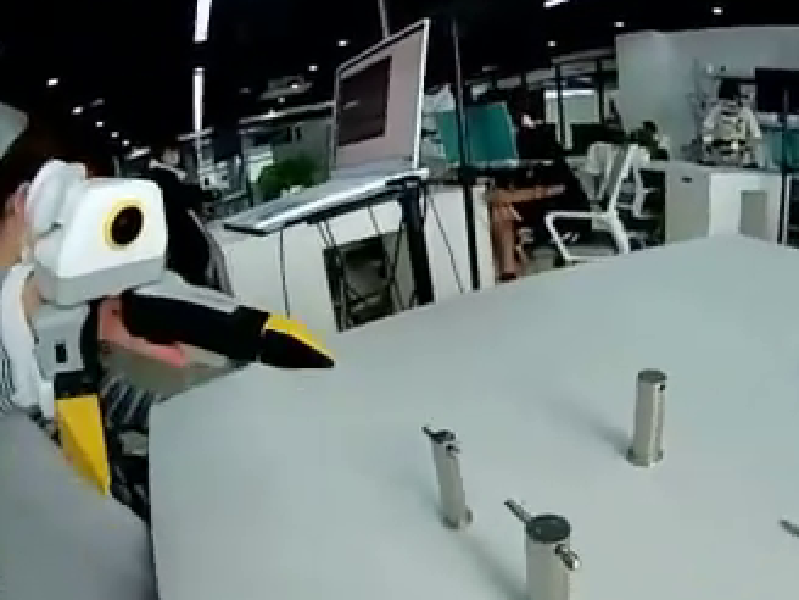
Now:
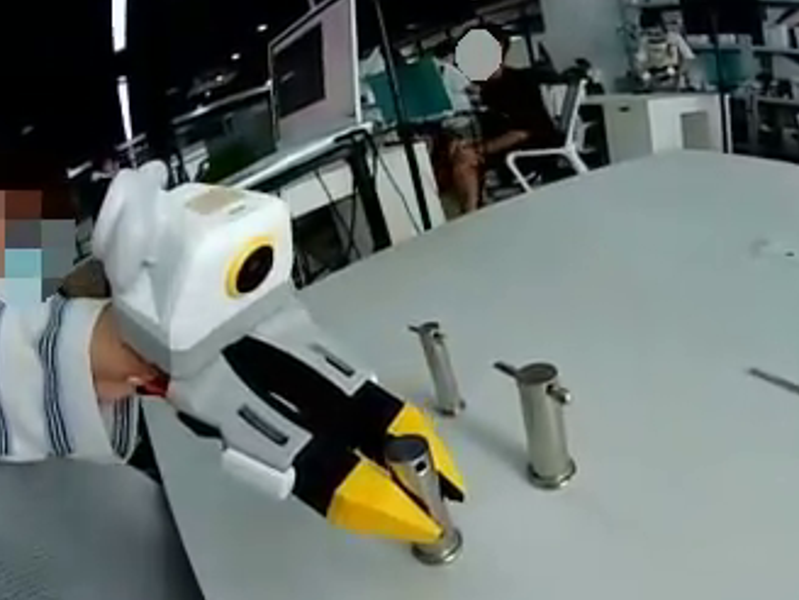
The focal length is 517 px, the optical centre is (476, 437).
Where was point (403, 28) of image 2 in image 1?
[478, 67]
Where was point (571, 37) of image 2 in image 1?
[642, 98]
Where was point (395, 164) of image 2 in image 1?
[448, 208]
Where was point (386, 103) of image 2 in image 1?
[450, 142]
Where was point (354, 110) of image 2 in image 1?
[411, 153]
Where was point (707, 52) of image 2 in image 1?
[775, 130]
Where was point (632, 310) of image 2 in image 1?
[664, 429]
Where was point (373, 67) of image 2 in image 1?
[442, 104]
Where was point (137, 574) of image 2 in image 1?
out of view
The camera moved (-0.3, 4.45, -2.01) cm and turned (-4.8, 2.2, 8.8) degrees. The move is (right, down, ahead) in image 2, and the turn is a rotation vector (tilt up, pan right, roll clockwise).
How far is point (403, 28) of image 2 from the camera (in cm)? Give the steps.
Same point in image 1: (478, 67)
Lens distortion: too large to triangulate
Depth by eye ≈ 159.5 cm
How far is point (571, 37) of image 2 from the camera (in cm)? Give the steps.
Same point in image 1: (642, 98)
Lens distortion: too large to triangulate
Depth by eye ≈ 433.5 cm
